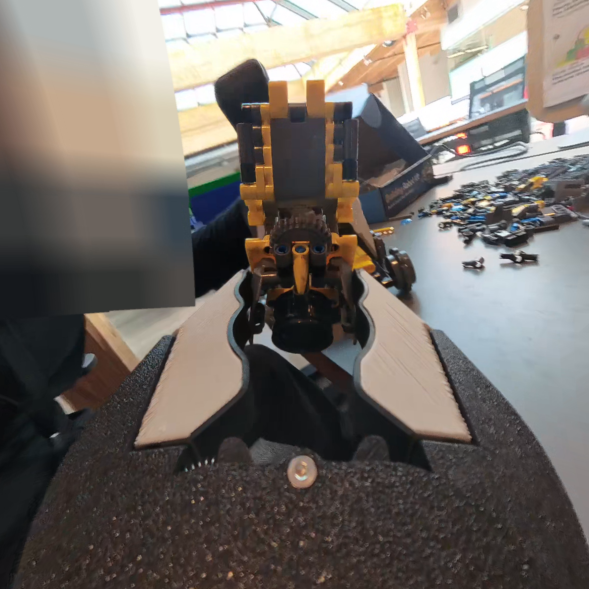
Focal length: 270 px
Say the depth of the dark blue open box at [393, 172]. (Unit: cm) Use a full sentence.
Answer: In this image, the depth of the dark blue open box at [393, 172] is roughly 49.4 centimeters.
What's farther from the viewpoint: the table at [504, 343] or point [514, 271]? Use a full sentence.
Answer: Of the table at [504, 343] and point [514, 271], the more remote from the camera is point [514, 271].
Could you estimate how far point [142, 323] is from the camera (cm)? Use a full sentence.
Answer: As far as I can tell, point [142, 323] is 303.0 centimeters from the camera.
